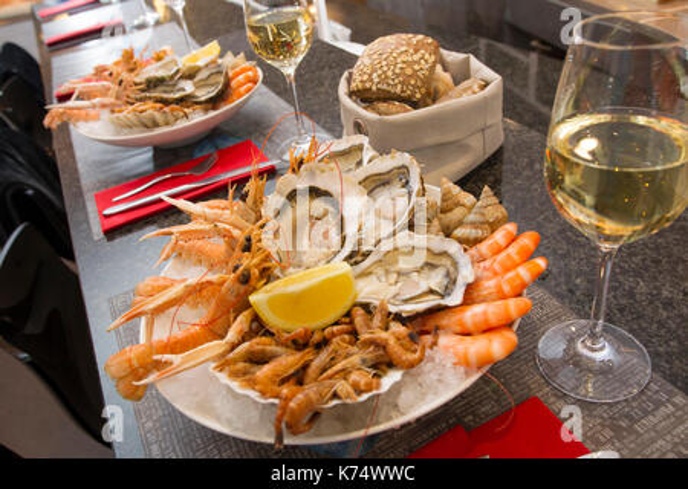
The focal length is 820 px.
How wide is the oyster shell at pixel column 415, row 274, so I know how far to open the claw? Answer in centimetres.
Close to 6.8 centimetres.
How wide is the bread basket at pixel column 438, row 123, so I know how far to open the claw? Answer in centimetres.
Close to 16.4 centimetres.
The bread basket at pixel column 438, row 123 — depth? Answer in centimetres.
It's 83.9 centimetres away.
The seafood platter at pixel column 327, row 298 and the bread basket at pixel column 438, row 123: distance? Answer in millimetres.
Roughly 265 millimetres.
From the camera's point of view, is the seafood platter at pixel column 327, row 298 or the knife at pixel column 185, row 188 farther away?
The knife sits farther back.
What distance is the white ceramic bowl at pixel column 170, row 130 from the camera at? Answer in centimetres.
99.9 centimetres.
